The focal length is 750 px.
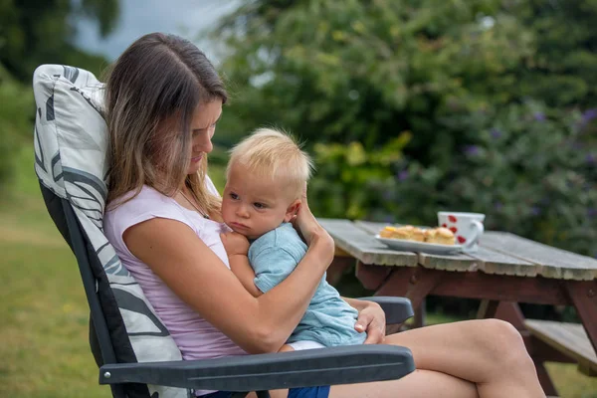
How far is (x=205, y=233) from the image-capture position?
1.81 m

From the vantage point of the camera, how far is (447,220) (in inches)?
115

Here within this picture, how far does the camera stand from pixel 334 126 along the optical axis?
6551mm

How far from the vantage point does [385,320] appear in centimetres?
216

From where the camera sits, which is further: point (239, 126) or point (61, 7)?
point (61, 7)

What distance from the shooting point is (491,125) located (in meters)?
6.21

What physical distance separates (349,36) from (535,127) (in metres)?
2.00

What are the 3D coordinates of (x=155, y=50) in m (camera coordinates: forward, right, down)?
(1.80, -0.35, -0.36)

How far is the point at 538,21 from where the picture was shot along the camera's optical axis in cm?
740

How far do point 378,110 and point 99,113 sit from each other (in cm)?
501

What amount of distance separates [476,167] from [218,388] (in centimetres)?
486

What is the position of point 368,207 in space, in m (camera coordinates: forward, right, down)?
(6.18, 0.58, 0.07)

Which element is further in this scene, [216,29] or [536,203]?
[216,29]

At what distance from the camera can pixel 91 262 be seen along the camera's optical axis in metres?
1.67

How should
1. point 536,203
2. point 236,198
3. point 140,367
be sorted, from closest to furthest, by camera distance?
point 140,367
point 236,198
point 536,203

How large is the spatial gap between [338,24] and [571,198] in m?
2.81

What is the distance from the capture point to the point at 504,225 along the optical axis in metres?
5.59

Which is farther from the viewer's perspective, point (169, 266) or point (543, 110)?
point (543, 110)

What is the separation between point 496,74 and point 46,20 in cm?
1560

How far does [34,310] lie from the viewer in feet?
17.9

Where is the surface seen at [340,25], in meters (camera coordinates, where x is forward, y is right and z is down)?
(7.17, 0.41, -1.67)

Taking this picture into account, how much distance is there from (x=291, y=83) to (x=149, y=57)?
206 inches

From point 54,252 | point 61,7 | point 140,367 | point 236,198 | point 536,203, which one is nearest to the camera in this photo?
point 140,367
